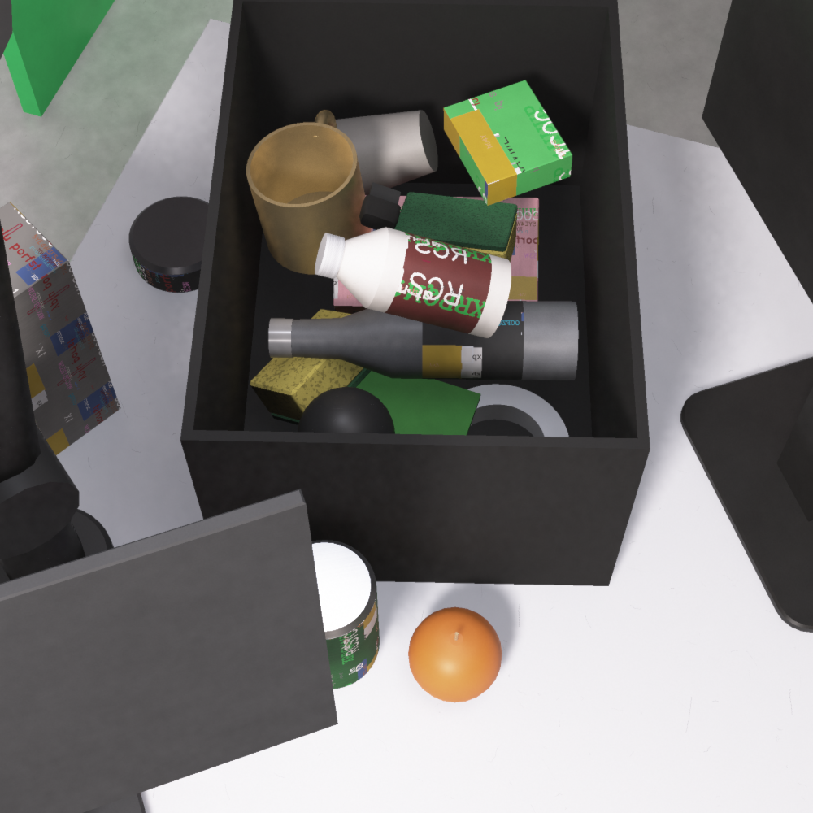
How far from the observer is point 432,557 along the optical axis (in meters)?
1.047

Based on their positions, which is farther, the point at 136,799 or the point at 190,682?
the point at 136,799

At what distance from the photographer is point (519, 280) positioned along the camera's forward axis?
1146mm

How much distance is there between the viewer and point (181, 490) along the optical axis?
1.129 m

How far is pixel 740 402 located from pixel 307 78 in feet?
1.468

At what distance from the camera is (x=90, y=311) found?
1217mm

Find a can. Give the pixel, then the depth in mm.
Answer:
[170,243], 1210 mm

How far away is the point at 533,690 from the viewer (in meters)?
1.043

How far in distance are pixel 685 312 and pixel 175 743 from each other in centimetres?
61.6

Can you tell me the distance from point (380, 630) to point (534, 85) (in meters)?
0.467

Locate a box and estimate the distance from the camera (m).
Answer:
[507, 142], 1.086 m

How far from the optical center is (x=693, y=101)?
229.9cm

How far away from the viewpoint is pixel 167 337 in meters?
1.203

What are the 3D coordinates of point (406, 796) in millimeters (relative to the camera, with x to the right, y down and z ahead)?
(0, 278, 1004)

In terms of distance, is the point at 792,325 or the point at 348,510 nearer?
the point at 348,510

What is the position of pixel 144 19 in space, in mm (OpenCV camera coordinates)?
(-447, -660, 2398)

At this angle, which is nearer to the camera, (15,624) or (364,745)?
(15,624)

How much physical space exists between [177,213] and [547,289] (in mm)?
329

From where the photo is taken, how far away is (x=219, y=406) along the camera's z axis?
101.8 cm
